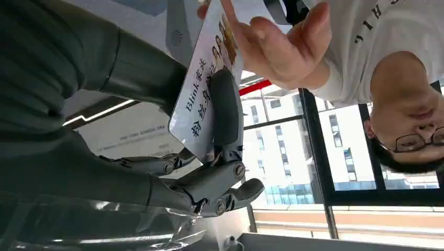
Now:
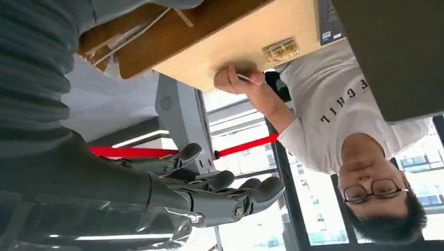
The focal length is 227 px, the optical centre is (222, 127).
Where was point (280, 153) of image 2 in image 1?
[308, 98]
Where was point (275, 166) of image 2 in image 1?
[301, 113]
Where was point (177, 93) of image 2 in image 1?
[186, 24]
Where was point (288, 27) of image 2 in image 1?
out of view
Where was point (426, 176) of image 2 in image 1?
out of view
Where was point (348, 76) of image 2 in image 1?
out of view
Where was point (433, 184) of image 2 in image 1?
out of view
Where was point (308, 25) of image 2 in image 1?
out of view
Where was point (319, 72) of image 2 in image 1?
out of view
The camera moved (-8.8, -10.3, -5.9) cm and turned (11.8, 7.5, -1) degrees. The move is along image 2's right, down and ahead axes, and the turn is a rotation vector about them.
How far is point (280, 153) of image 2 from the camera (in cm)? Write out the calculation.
Same point in image 1: (308, 98)
Lens distortion: small
With the camera's turn undone = (308, 98) rotated by (-11.8, -7.5, 1) degrees = (275, 146)
Disparity in y = 146 - 153 = -7 px, too small to triangulate
Depth by eye ≈ 349.4 cm
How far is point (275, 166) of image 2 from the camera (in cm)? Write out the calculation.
Same point in image 1: (301, 113)
Lens distortion: small
With the camera's turn undone = (301, 113) rotated by (-11.8, -7.5, 1) degrees = (269, 161)
Disparity in x = 269 - 275 = -6 px, too small to triangulate
Depth by eye ≈ 366.6 cm
